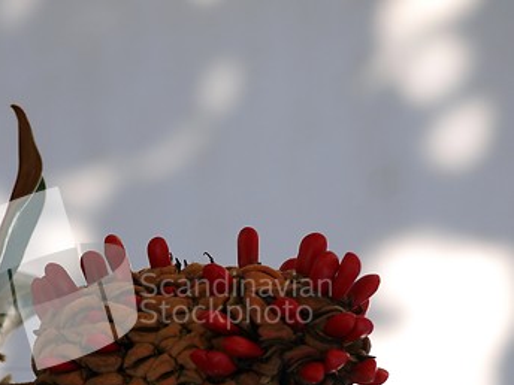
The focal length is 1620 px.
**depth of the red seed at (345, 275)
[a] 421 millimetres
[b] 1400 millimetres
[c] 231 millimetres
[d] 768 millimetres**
a

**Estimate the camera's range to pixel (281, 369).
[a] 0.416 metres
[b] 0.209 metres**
a

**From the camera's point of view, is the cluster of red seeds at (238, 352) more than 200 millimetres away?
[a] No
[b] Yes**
b

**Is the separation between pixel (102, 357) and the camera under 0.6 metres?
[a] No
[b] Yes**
b

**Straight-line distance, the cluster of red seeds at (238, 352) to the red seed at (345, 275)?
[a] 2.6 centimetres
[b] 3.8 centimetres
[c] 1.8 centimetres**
b

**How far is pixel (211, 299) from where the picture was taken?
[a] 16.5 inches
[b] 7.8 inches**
a

